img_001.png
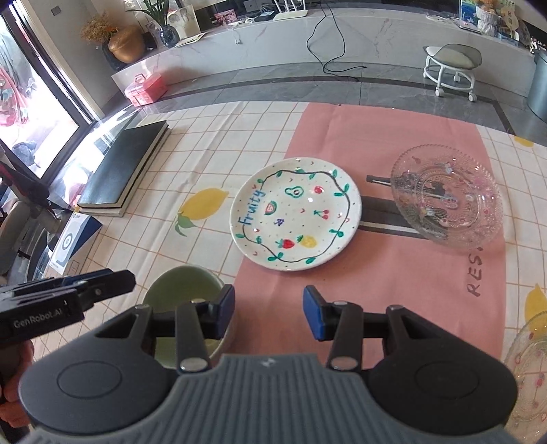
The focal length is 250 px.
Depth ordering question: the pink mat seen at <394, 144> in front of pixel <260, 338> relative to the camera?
No.
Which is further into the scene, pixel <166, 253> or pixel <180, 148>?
pixel <180, 148>
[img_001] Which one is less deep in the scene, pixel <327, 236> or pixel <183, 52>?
pixel <327, 236>
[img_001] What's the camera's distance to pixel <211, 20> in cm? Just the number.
135.5
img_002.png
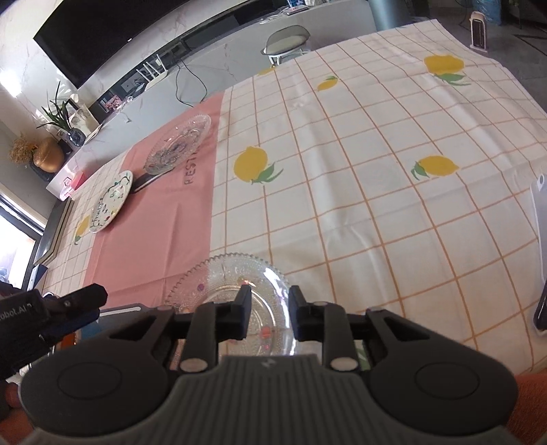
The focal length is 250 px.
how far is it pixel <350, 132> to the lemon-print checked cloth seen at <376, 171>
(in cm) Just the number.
7.2
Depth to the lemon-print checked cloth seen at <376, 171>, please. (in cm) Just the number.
23.7
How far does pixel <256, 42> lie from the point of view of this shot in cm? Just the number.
126.0
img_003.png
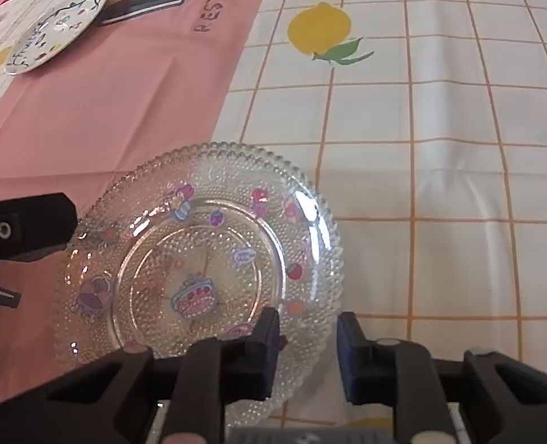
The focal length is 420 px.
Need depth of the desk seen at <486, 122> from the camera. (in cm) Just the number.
21.3
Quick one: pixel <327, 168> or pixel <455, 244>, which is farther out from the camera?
pixel <327, 168>
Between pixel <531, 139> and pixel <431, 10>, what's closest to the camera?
pixel <531, 139>
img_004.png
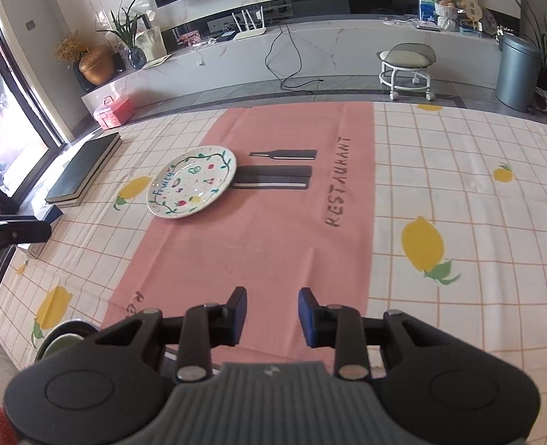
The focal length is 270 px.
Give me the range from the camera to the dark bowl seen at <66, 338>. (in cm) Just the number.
16.3
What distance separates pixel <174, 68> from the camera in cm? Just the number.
157.2
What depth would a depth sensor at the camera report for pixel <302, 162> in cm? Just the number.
36.9
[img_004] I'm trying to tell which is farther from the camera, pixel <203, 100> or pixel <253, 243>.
pixel <203, 100>
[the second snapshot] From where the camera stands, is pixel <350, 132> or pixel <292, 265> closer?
pixel <292, 265>
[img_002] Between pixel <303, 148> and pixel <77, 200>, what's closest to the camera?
pixel <303, 148>
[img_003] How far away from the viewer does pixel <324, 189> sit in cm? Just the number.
21.9
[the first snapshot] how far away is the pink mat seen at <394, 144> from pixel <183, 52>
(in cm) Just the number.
174.5
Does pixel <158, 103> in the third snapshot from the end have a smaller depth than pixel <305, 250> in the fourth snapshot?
No.
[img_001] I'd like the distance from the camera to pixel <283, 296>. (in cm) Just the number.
24.6
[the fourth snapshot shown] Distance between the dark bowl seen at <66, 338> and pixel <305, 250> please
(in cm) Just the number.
24.4
